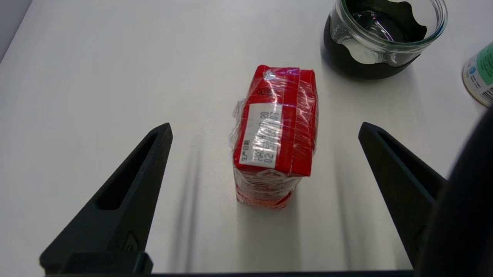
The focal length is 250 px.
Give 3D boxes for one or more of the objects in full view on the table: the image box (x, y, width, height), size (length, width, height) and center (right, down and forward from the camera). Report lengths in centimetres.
red carton box: [233, 65, 85, 143], [5.1, 3.1, 9.1], [1.3, 1.0, 13.9] cm

